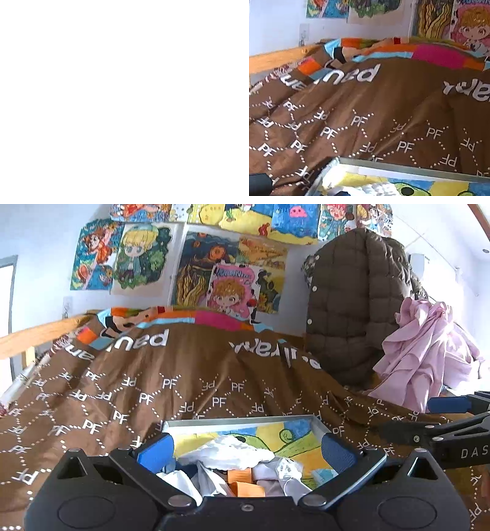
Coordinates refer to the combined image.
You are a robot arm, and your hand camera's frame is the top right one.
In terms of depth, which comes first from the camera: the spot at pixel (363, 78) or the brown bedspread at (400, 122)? the brown bedspread at (400, 122)
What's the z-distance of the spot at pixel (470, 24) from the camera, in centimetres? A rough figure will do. approximately 98cm
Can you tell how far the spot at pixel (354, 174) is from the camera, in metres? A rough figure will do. approximately 0.52m
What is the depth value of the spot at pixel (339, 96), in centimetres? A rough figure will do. approximately 68cm
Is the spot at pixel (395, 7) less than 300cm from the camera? yes
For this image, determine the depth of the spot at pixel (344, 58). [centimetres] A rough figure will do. approximately 102cm
